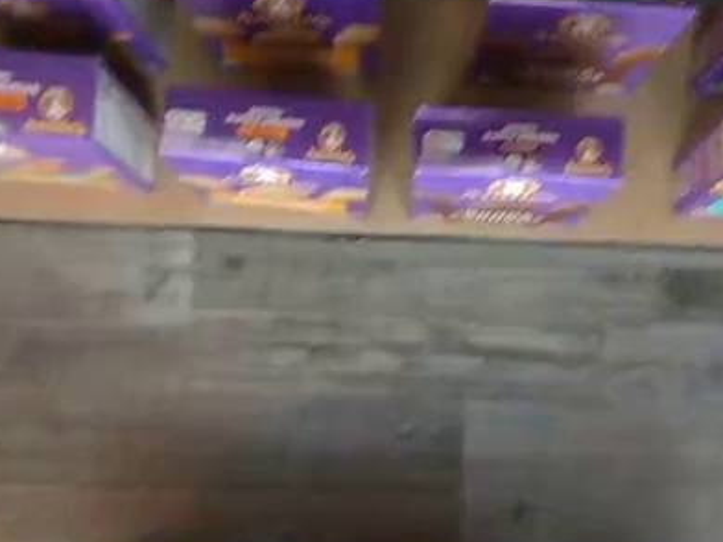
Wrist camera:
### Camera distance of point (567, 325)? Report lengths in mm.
approximately 993 mm

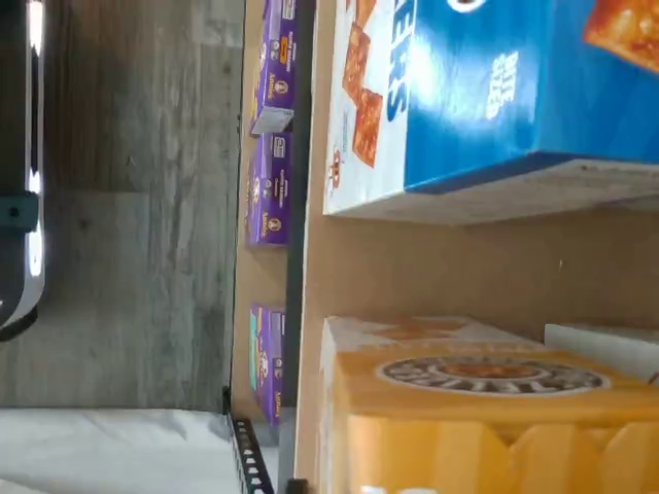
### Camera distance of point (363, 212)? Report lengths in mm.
approximately 283 mm

